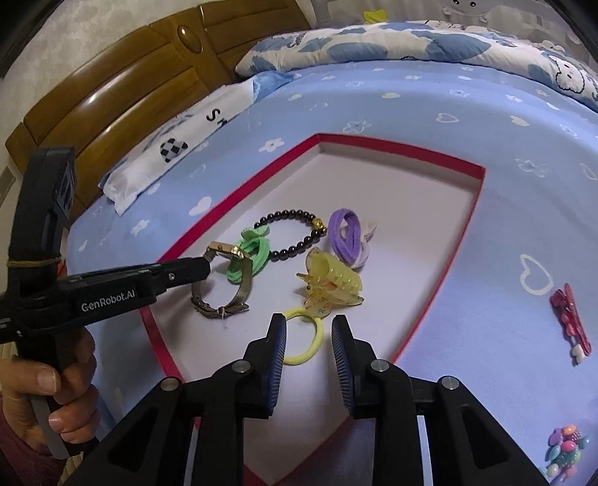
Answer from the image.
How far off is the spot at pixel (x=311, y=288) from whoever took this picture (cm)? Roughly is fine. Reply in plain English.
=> From the lens, the spot at pixel (x=311, y=288) is about 15 cm away.
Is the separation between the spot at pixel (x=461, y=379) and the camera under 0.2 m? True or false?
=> true
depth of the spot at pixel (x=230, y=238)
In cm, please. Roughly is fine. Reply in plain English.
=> The range from the camera to the spot at pixel (x=230, y=238) is 24 cm.
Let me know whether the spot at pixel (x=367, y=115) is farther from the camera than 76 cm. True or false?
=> false
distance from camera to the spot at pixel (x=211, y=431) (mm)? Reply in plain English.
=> The depth of the spot at pixel (x=211, y=431) is 45 mm.
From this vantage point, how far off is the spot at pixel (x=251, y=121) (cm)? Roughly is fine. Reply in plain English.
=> The spot at pixel (x=251, y=121) has a depth from the camera of 50 cm.
